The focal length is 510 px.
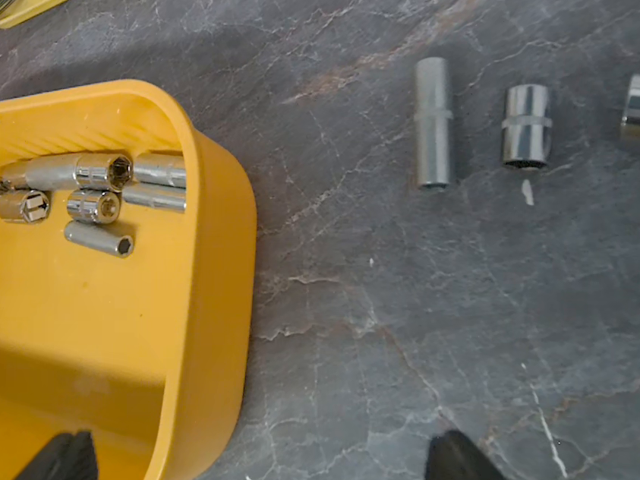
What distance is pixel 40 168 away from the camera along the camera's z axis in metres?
0.280

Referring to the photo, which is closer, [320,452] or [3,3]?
[320,452]

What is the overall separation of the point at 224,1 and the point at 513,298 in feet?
0.651

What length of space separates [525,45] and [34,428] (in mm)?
293

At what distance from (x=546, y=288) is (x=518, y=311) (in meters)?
0.012

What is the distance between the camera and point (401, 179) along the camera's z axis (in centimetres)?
21.4

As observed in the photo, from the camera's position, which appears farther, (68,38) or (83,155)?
(68,38)

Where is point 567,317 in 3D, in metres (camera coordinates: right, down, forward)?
(0.081, 0.022, 0.186)

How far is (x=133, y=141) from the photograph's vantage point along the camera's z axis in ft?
0.825

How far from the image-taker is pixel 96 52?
0.305 meters

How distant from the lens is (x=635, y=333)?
17.9 cm

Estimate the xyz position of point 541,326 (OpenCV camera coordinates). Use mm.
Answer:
(74, 26, 189)

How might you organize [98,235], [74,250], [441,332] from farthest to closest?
[74,250], [98,235], [441,332]

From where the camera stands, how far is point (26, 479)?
0.259 ft

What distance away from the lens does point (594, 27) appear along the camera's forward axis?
191mm

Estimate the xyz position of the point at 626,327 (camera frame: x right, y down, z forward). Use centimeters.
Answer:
(9.5, 2.4, 18.0)

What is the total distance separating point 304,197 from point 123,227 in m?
0.107

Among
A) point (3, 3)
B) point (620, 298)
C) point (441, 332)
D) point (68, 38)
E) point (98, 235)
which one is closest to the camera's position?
point (620, 298)

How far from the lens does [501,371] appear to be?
7.60 inches

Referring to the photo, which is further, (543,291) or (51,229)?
(51,229)

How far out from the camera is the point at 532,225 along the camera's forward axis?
193 mm

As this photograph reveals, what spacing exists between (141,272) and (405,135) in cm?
14.7

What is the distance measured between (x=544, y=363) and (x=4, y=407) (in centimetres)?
28.0
